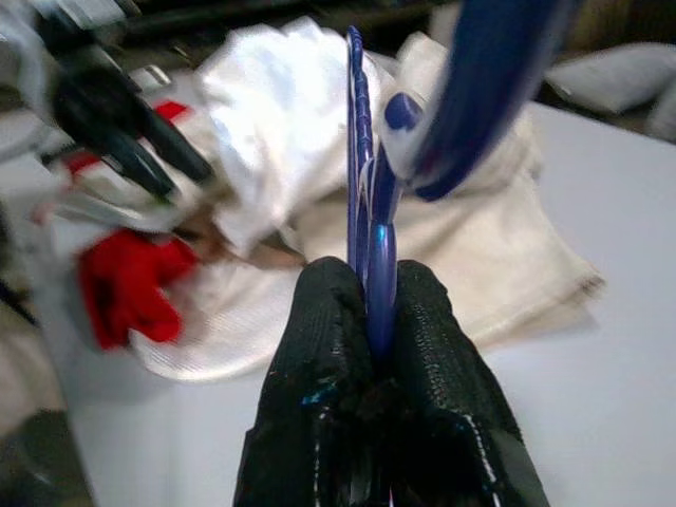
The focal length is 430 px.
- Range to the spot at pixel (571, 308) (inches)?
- 13.1 in
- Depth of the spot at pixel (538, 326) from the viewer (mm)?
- 320 mm
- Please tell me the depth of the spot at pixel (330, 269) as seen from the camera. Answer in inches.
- 3.1 in
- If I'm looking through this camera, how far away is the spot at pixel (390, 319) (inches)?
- 2.7 in
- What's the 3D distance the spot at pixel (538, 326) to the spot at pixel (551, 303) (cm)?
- 2.4 cm
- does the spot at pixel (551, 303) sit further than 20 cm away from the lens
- yes
